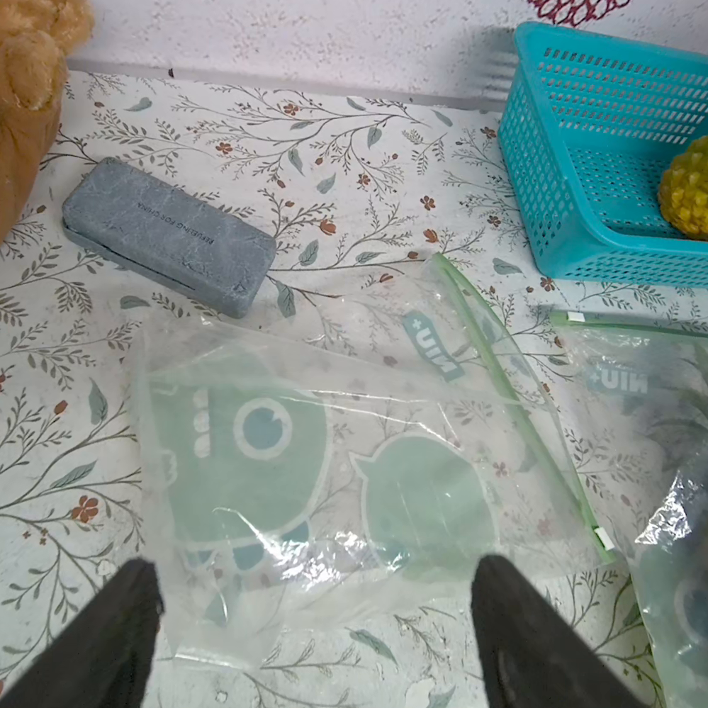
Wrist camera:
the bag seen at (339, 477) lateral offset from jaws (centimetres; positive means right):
0.9
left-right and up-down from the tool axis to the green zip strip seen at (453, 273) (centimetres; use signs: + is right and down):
[11.9, 8.5]
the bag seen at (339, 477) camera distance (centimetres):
34.8
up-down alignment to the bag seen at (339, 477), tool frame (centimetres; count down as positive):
17.0
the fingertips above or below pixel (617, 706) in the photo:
above
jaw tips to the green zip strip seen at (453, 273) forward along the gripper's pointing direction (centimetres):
35.7
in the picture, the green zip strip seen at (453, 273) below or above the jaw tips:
above
